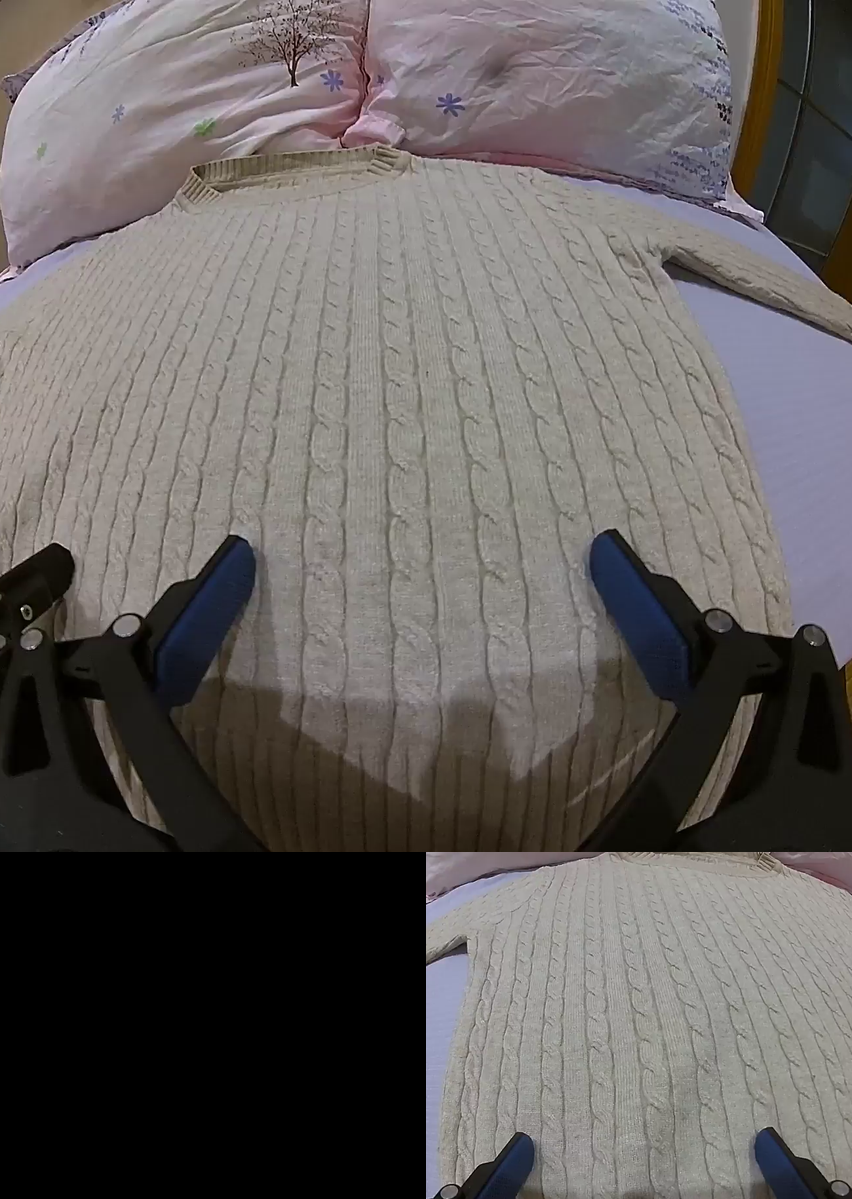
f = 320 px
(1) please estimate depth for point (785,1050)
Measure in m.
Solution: 0.152 m
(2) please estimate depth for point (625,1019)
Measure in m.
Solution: 0.155 m
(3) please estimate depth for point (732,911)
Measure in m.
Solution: 0.258 m
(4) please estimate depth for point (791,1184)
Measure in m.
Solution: 0.075 m
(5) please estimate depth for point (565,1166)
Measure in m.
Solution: 0.106 m
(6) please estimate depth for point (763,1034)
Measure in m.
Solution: 0.160 m
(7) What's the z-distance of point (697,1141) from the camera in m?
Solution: 0.111 m
